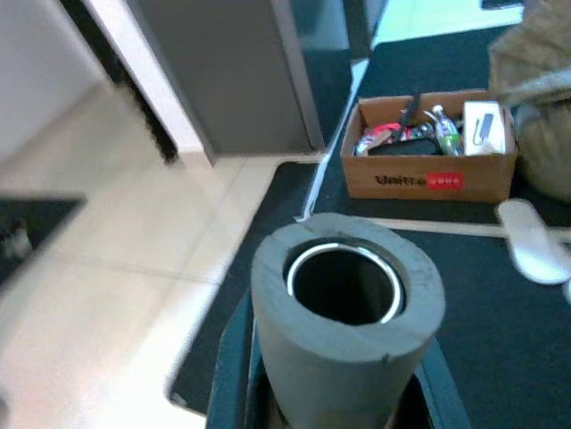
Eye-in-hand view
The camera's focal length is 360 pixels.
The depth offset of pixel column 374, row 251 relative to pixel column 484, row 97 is -101.1 cm.
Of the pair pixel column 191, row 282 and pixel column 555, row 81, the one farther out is pixel column 191, row 282.
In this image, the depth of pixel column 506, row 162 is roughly 89.2 cm.
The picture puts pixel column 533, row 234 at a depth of 89.2 cm.
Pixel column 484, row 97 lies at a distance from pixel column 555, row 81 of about 30.7 cm.
